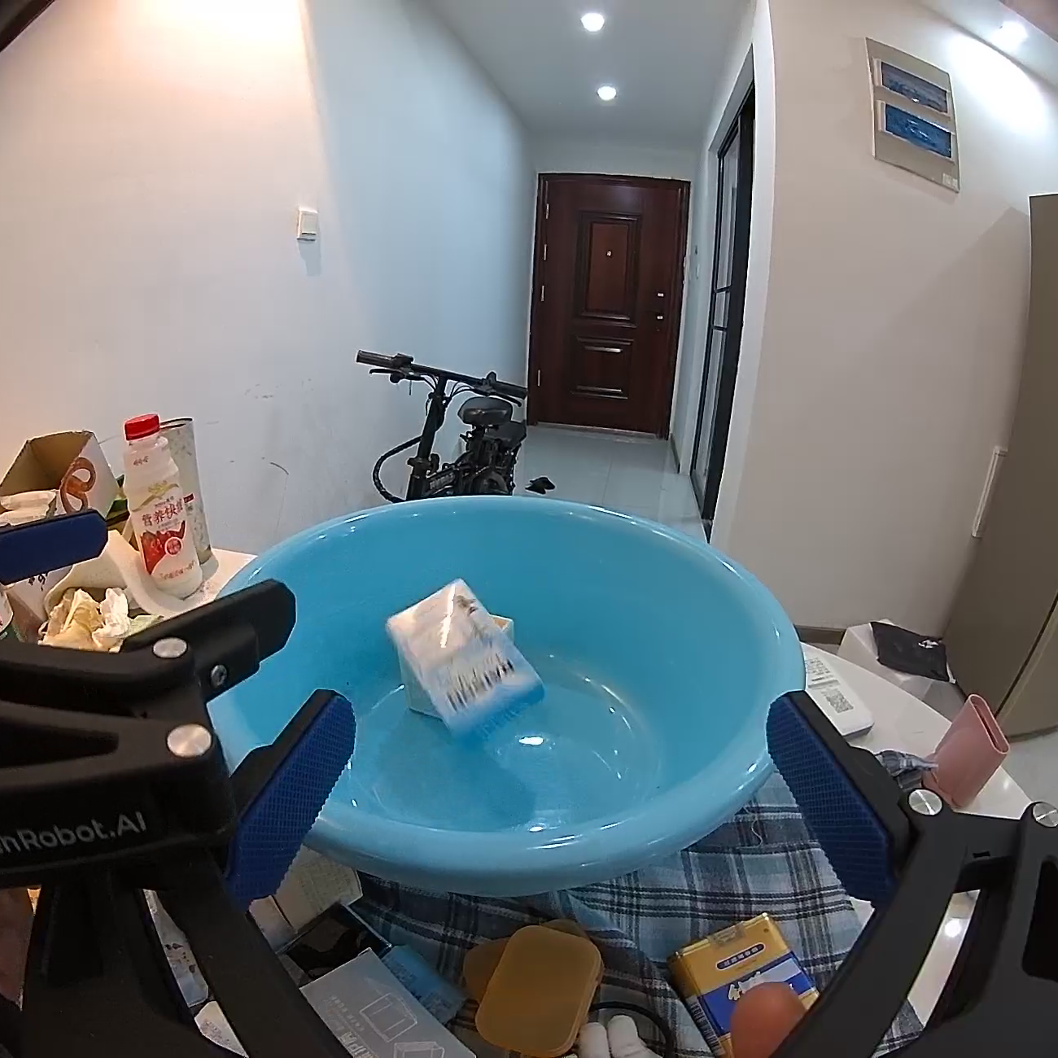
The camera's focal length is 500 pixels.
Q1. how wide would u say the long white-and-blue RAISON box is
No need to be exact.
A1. 57 mm.

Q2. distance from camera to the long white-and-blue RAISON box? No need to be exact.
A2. 265 mm.

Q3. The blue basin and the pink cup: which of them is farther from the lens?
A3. The pink cup.

